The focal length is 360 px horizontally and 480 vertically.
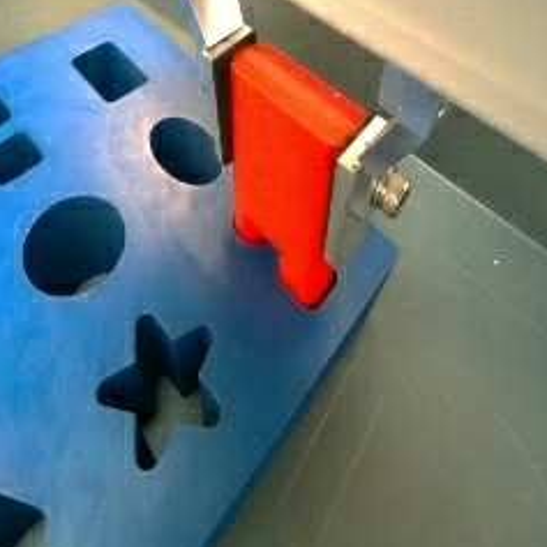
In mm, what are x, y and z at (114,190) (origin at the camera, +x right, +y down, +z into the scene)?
(-78, -31, 174)

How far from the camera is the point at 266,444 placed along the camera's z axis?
0.418 ft

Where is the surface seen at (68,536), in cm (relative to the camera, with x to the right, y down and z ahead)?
(-6.1, 5.9, 10.6)

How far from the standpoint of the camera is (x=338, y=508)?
0.172 m

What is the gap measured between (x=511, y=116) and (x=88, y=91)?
0.211 metres

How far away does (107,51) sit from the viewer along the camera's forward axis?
229mm

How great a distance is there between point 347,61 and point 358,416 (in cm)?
21.1

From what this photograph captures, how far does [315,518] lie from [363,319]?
0.253ft

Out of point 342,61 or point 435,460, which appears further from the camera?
point 342,61

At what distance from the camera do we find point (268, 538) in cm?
16.3

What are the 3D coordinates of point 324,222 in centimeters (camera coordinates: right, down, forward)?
(1.7, -1.3, 12.2)

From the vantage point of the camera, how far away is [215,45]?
123mm

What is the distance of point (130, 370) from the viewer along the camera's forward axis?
137 mm

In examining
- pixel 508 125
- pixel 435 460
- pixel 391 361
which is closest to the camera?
pixel 508 125

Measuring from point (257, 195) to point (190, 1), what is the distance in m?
0.054

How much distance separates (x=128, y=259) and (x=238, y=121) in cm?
6.9

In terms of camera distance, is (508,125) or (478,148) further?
(478,148)

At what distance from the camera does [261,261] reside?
0.164m

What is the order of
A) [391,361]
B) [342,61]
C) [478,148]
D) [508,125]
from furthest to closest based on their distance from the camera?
[342,61] → [478,148] → [391,361] → [508,125]

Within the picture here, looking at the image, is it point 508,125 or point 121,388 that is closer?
point 508,125

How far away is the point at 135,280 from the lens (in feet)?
0.502

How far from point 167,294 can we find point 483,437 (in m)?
0.174

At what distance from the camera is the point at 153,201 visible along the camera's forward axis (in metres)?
0.175
